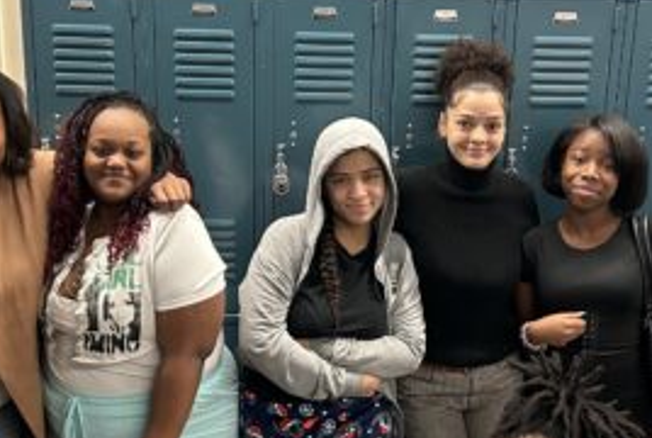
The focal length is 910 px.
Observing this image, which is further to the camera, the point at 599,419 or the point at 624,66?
the point at 624,66

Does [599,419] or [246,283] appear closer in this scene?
[599,419]

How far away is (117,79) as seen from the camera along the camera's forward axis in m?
2.42

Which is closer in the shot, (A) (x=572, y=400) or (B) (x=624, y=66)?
(A) (x=572, y=400)

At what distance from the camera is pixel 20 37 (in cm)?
246

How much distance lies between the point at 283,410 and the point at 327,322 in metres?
0.24

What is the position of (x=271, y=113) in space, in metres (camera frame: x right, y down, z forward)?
(-0.15, -0.28, 2.45)

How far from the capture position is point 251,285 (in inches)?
83.7

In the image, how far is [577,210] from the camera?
2.23 metres

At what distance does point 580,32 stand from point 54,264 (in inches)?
57.5

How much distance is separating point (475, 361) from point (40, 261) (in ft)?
3.48

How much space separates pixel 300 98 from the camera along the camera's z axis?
2.45 meters

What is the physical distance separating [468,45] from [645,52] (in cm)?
51

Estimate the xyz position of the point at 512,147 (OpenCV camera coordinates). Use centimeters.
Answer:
(51, -19, 248)

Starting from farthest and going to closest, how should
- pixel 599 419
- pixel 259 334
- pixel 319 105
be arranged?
pixel 319 105
pixel 259 334
pixel 599 419

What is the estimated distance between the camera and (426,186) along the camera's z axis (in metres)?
2.27

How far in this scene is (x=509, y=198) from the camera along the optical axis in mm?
2285

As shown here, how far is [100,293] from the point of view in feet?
6.47

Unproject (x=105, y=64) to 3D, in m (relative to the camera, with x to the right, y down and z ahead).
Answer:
(-0.57, -0.40, 2.42)

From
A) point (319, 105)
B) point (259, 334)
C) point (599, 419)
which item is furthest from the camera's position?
point (319, 105)

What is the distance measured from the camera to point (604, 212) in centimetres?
224

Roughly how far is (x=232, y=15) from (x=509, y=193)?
85 cm

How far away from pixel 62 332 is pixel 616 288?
1294 mm
